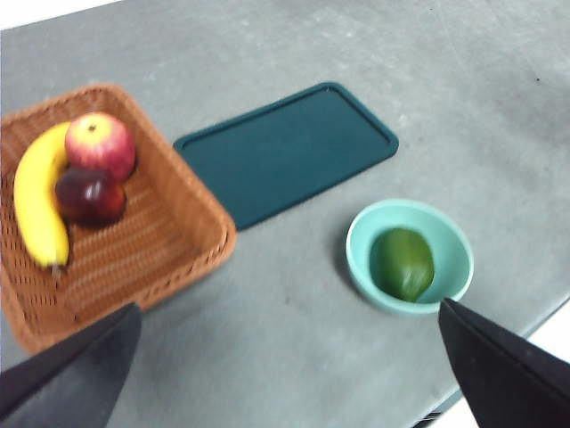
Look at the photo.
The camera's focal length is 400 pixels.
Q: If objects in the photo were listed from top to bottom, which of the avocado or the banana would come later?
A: the avocado
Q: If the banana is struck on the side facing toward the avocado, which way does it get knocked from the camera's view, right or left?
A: left
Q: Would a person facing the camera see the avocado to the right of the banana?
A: no
